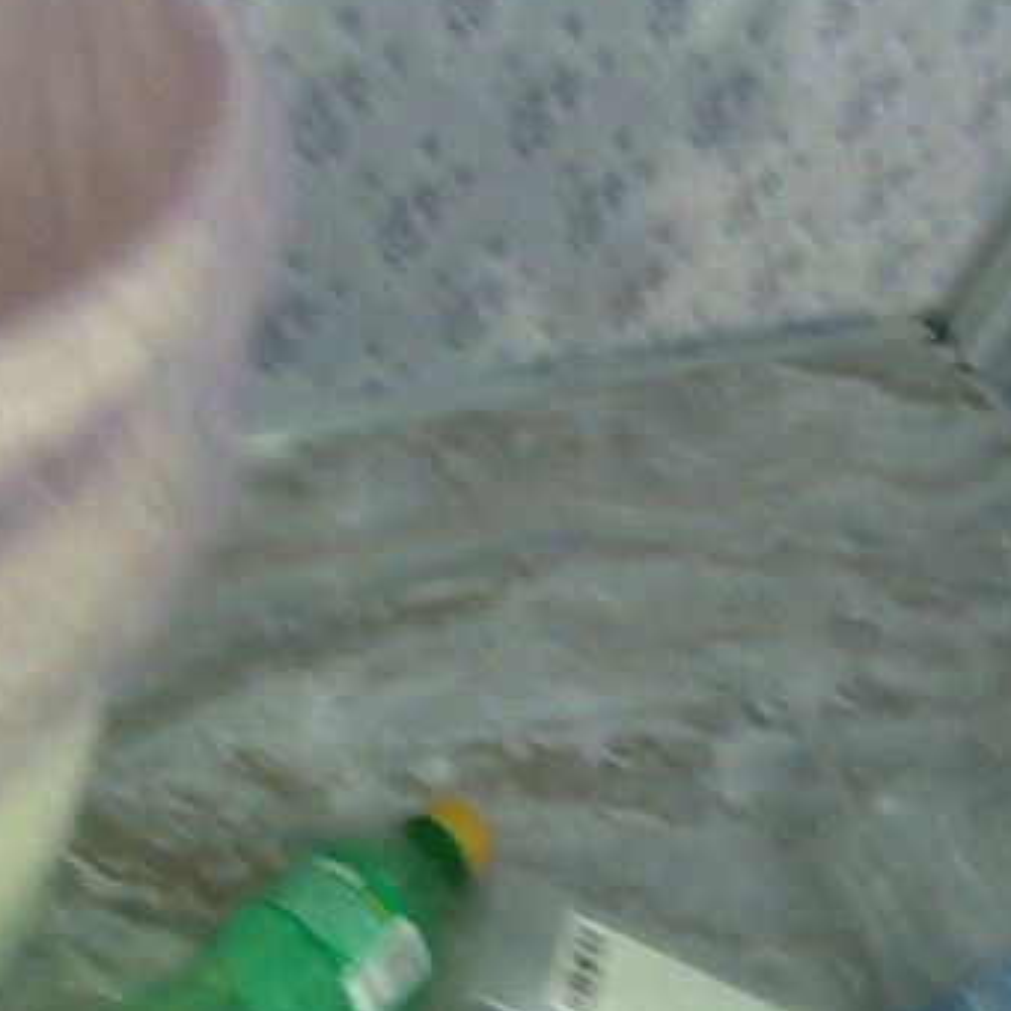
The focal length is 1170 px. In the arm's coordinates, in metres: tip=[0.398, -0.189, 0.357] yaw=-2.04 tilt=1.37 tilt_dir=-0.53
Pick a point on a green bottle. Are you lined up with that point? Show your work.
Green bottle: pixel (319, 970)
Going straight down, the gripper lands: below the picture
Gap right in the picture ≈ 0.034 m
Gap up in the picture ≈ 0.112 m
Picture right, in the arm's axes = (cos(yaw), sin(yaw)) = (cos(-2.04), sin(-2.04)) = (-0.452, -0.892)
Picture up, in the arm's axes = (-sin(yaw), cos(yaw)) = (0.892, -0.452)
Move = gap right · picture right + gap up · picture up = 0.034 · (-0.452, -0.892) + 0.112 · (0.892, -0.452) = (0.085, -0.081) m
Target = tip + move = (0.398, -0.189) + (0.085, -0.081) = (0.483, -0.270) m
Distance to move = √(0.085² + (-0.081)²) = 0.117 m
Lined up (within 0.02 m)? 0.117 ≥ 0.02, so no
